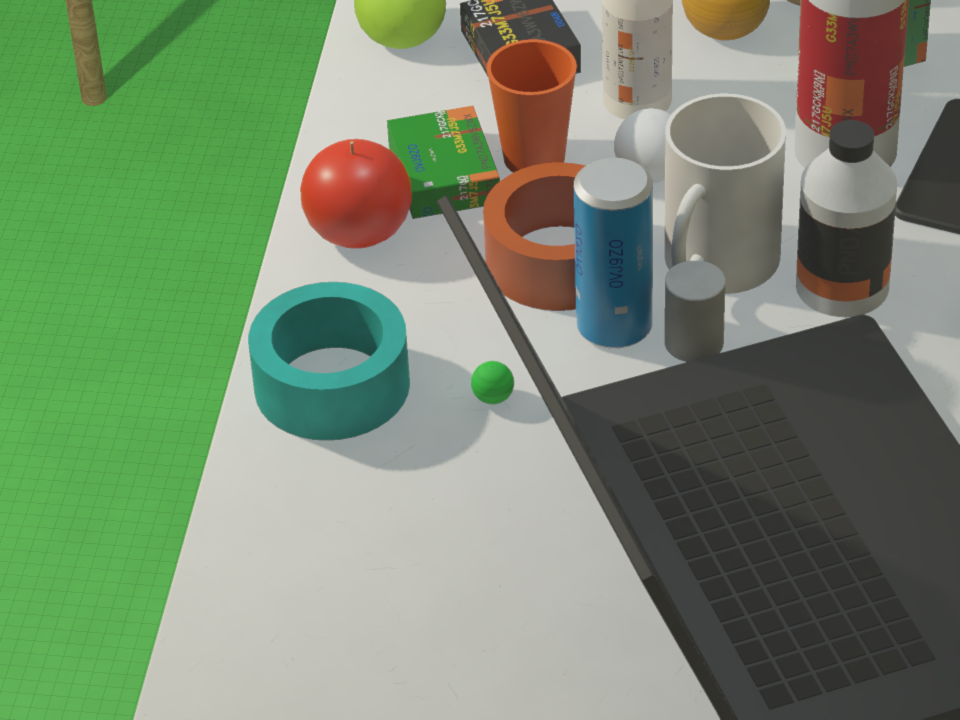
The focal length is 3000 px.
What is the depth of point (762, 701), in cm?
182.8
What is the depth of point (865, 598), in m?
1.89
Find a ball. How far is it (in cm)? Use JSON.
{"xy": [492, 382], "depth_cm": 202.3}
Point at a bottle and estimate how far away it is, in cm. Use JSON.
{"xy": [846, 225], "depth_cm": 203.7}
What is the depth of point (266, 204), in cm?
315.2
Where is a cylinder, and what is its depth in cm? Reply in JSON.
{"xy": [694, 310], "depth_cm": 203.2}
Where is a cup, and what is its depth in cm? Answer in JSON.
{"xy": [532, 101], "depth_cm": 215.6}
